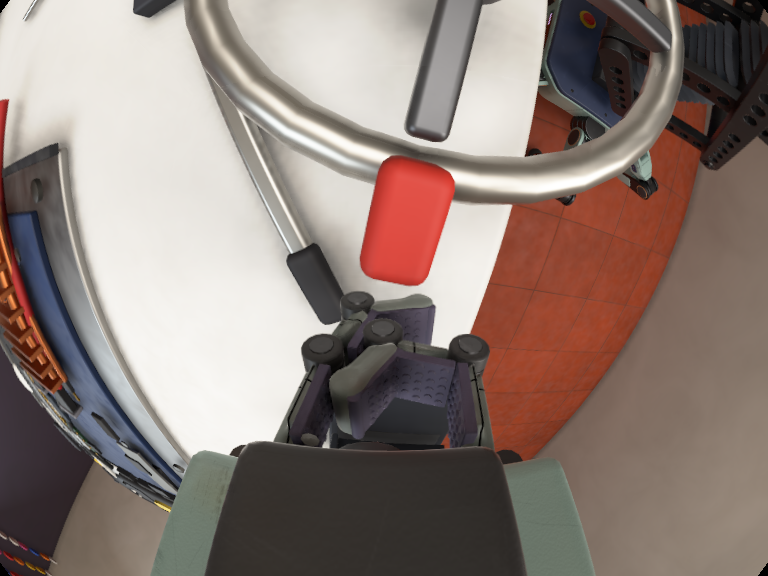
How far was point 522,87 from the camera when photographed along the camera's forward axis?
109 mm

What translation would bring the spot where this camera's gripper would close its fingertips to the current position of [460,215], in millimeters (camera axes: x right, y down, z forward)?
(43, -47, 6)

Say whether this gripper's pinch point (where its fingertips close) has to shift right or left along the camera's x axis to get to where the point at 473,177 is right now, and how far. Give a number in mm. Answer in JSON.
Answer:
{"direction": "right", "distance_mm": 27}

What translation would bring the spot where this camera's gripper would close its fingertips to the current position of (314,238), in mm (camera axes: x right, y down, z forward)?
(-37, -35, 14)

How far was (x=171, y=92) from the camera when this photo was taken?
10.5 cm

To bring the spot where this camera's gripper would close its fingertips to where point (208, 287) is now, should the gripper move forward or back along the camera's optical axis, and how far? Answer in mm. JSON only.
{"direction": "forward", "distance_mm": 31}

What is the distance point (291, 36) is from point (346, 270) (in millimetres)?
135

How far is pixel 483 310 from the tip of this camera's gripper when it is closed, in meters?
0.98

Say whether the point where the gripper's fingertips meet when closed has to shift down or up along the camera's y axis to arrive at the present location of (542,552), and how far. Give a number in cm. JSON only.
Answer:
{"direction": "down", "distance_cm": 3.6}

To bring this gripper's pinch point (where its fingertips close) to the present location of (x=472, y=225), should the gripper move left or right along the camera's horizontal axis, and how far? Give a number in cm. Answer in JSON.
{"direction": "right", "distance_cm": 5.0}

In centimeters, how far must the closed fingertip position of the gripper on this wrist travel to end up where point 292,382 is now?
12.5

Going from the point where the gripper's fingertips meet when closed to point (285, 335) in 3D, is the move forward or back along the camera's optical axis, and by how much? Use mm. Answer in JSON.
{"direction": "forward", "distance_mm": 49}

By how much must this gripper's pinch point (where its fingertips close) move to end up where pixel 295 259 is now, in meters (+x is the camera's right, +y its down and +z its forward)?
(-0.045, -0.023, 0.006)

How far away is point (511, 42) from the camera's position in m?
0.10

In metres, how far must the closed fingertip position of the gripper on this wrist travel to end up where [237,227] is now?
0.10

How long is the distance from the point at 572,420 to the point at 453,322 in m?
1.95

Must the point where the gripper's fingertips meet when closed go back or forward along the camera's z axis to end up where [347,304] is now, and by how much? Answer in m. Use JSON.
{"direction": "back", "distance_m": 0.023}

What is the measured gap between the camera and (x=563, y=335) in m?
1.11

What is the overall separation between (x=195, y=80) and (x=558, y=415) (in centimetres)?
204.1

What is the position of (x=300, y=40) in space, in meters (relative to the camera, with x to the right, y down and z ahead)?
(-0.041, -0.123, 0.099)
